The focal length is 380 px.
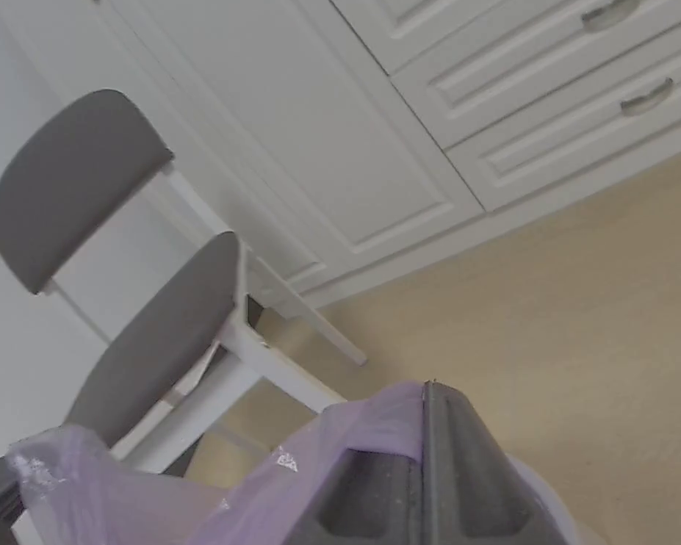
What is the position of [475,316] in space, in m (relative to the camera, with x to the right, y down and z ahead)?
(0.264, 0.094, 0.732)

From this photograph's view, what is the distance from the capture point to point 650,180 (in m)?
0.575

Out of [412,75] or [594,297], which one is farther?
[412,75]

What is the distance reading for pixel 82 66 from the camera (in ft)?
2.665

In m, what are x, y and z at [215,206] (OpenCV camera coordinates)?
(-0.338, -0.166, 1.011)

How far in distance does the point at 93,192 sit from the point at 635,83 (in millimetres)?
976

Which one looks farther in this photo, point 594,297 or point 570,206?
point 570,206

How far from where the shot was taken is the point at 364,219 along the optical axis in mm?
895

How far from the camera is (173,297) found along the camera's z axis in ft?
1.780

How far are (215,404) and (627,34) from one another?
0.787 m

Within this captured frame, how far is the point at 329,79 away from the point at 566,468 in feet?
2.432

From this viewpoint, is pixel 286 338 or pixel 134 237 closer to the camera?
pixel 134 237

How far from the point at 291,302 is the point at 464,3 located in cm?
65.0

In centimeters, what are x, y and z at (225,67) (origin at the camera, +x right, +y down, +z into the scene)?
(-25.3, -40.7, 70.9)

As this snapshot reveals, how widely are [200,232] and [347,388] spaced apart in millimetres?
601

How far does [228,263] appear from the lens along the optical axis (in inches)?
19.28

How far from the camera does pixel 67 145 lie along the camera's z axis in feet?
1.927

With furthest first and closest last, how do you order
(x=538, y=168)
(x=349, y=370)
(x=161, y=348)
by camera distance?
(x=349, y=370) > (x=538, y=168) > (x=161, y=348)

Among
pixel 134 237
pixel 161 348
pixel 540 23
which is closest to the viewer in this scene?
pixel 161 348

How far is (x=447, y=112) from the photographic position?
2.095 ft

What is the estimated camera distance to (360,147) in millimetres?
754

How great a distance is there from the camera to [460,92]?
1.975 ft

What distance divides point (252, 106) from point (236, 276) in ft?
1.532
